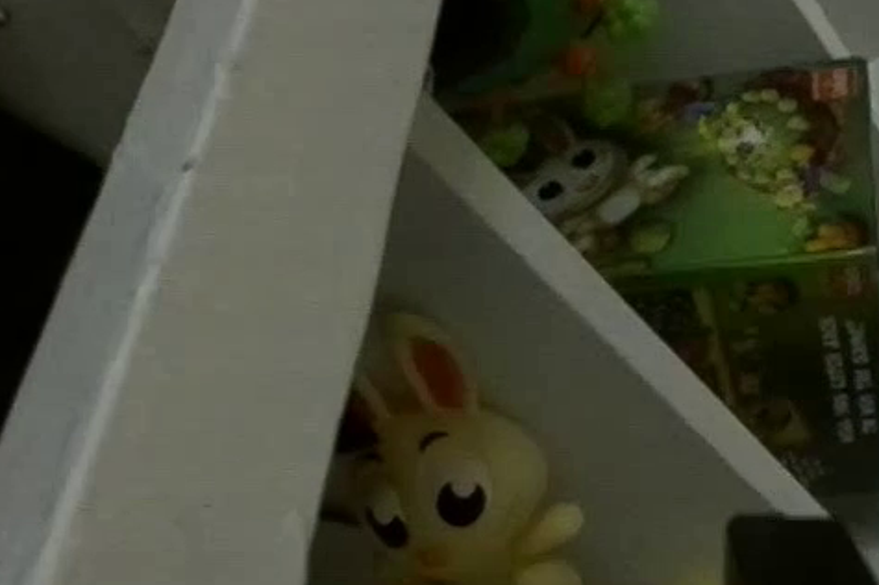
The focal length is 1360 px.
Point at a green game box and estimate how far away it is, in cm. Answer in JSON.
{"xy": [700, 180], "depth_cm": 60.6}
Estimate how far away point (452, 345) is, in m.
0.375
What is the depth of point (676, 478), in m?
0.424
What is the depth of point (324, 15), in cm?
25.9
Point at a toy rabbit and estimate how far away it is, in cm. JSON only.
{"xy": [454, 471], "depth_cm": 38.2}
